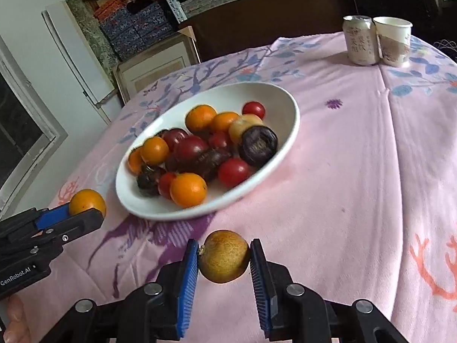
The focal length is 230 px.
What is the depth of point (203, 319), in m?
0.166
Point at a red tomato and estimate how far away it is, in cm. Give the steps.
Position in the image: (234, 171)
Endpoints: (220, 180), (246, 163)
Span in the image = sqrt((246 - 220)^2 + (180 - 163)^2) = 31 px
Physical span: about 3.1 cm
Depth = focal length * physical span / span in the image = 230 * 3.1 / 31 = 23.0 cm
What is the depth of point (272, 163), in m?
0.200
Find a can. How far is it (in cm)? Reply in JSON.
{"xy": [359, 28], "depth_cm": 27.4}
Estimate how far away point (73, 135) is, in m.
1.187
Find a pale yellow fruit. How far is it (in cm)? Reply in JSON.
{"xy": [224, 256], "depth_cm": 10.4}
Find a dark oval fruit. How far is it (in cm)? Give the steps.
Position in the image: (257, 146)
Endpoints: (243, 159), (272, 130)
Span in the image = sqrt((272 - 243)^2 + (159 - 130)^2) = 41 px
Physical span: about 4.2 cm
Depth = focal length * physical span / span in the image = 230 * 4.2 / 41 = 23.6 cm
